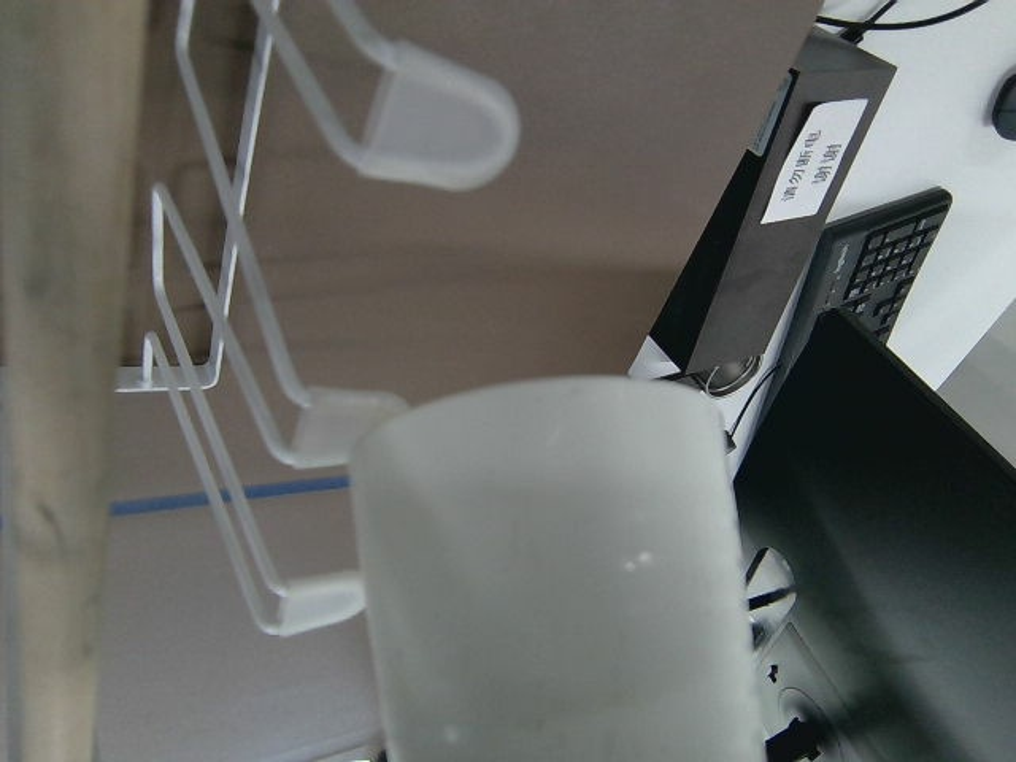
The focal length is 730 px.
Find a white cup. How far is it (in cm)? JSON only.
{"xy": [548, 523], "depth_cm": 11.4}
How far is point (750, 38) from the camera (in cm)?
32.8
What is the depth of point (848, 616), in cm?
47.5
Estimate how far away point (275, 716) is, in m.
0.558
